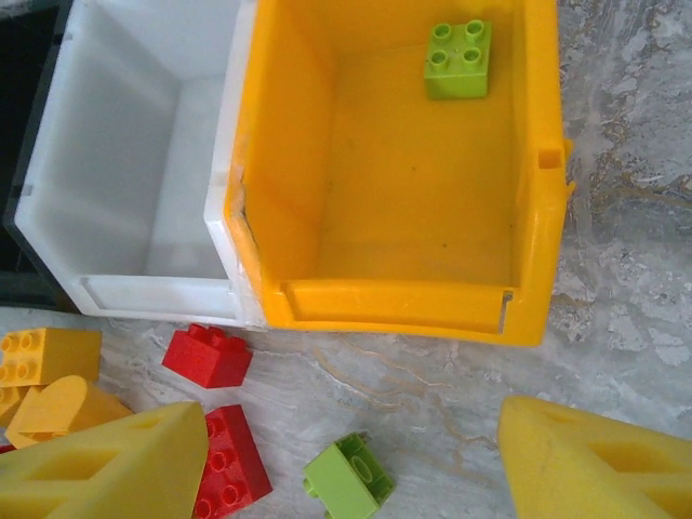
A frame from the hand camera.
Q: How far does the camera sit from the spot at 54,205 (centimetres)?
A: 21.3 cm
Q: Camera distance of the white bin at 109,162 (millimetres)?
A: 244 mm
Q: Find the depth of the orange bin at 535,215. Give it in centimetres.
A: 13.2 cm
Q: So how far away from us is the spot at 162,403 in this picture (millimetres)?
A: 247 mm
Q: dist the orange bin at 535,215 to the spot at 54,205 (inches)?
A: 8.8 in
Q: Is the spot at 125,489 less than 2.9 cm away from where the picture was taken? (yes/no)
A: no
